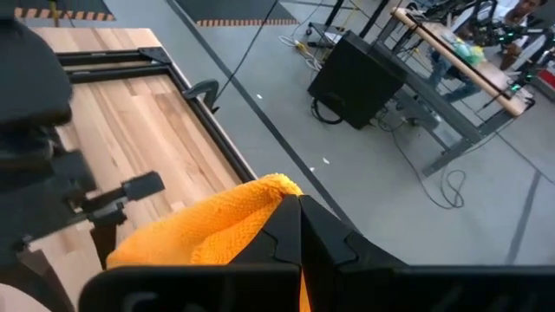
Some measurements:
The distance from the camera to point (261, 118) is 2.11 m.
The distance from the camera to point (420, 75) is 2.51 m.
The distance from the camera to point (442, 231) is 2.18 m.
